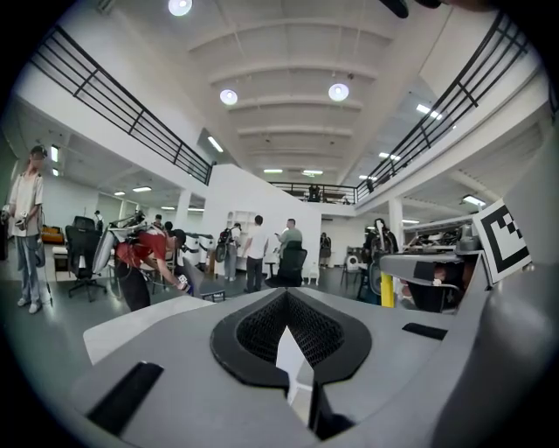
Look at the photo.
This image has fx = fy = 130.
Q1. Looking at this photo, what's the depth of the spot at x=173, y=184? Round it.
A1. 276 cm

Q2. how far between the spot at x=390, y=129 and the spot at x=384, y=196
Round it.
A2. 304 cm

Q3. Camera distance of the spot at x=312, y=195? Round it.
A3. 538 cm

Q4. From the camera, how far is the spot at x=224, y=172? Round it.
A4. 397 cm

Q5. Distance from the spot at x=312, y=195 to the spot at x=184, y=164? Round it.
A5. 469 cm

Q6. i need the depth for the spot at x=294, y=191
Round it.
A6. 553 cm

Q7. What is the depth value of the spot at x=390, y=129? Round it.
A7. 347 cm

